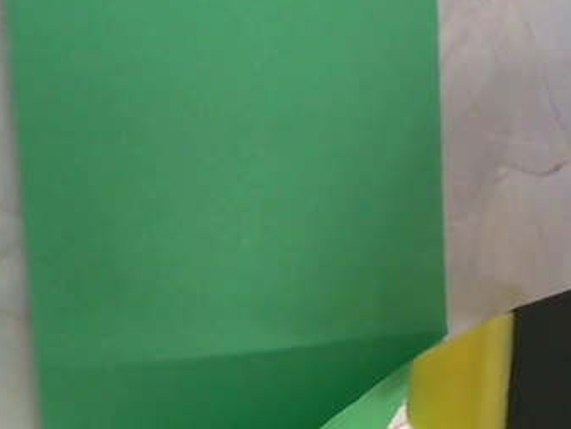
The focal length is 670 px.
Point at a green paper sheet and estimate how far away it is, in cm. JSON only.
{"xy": [226, 50], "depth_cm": 13.8}
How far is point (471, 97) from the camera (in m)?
0.176
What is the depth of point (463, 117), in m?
0.175
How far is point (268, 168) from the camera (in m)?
0.145
